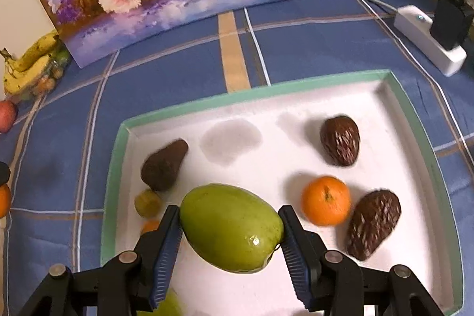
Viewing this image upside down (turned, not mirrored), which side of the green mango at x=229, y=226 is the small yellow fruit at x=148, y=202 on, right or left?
right
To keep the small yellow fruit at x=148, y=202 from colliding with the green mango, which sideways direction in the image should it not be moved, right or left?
right
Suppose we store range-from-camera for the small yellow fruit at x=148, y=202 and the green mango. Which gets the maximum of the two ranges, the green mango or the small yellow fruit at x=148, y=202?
the small yellow fruit
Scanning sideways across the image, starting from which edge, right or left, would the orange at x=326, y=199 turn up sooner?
right
